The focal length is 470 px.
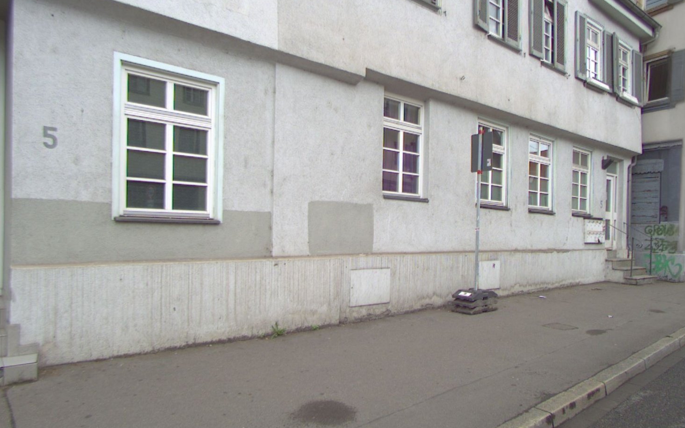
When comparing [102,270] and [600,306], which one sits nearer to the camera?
[102,270]

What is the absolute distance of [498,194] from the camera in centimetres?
962

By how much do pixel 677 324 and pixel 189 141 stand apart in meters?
7.43

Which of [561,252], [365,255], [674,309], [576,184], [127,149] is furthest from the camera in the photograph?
[576,184]

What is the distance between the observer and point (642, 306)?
852cm

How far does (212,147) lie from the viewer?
18.6 feet

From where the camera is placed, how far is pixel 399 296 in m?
7.34

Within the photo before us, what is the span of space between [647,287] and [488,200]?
5023mm

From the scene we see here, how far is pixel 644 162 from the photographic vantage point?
557 inches

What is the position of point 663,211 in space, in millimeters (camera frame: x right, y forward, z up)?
(9486, 13733, 53)

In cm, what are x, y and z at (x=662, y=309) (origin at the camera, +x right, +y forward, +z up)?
(561, 807, -162)

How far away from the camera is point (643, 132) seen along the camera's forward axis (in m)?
13.5

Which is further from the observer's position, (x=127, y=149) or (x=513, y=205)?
(x=513, y=205)

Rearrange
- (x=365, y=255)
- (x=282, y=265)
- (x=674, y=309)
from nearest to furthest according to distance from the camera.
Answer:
(x=282, y=265) → (x=365, y=255) → (x=674, y=309)

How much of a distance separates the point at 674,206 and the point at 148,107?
47.0 ft

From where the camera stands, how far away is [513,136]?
385 inches

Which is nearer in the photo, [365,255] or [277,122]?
[277,122]

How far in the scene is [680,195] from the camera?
13261 mm

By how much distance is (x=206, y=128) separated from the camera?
5638 millimetres

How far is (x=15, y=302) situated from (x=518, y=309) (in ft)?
22.9

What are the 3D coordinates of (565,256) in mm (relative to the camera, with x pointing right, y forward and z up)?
(5241, 10902, -956)

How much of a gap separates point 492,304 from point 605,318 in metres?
1.70

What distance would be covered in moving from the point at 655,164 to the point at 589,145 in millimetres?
3587
